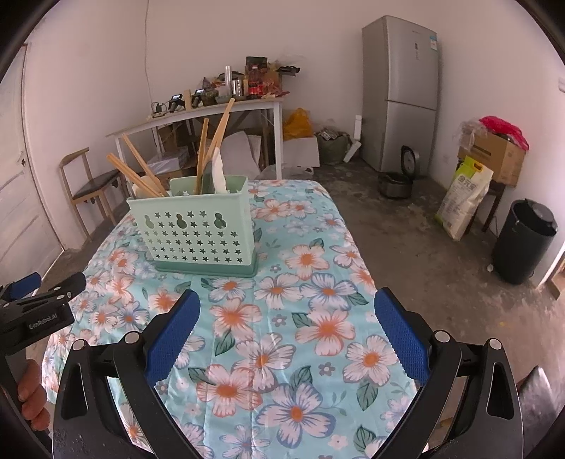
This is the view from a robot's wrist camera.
**Now find how far the spot at pixel x=422, y=184 is from the spot at pixel x=421, y=105. [m] Format: JSON**
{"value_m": 0.77}

**Depth of the spot at pixel x=422, y=184 from the viewer in m? Format: JSON**
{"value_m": 1.77}

**Distance of the spot at pixel x=327, y=150 from camera < 1 m? Format: JSON**
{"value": false}

**Is the spot at pixel x=421, y=105 less than 0.9 m from the camera? Format: JSON**
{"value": false}

**Find the distance between the spot at pixel x=394, y=301 and the camera. [m] Format: JSON**
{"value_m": 0.09}

**Which one is closer to the lens, the spot at pixel x=458, y=164 or the spot at pixel x=296, y=117, in this image? Format: JSON**
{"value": "spot at pixel x=458, y=164"}

**The spot at pixel x=258, y=155 — depth in m? Format: JSON**
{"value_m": 1.66}

**What's the straight distance from the spot at pixel x=394, y=301 over to the spot at pixel x=258, y=155 in m? Format: JSON**
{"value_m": 1.73}

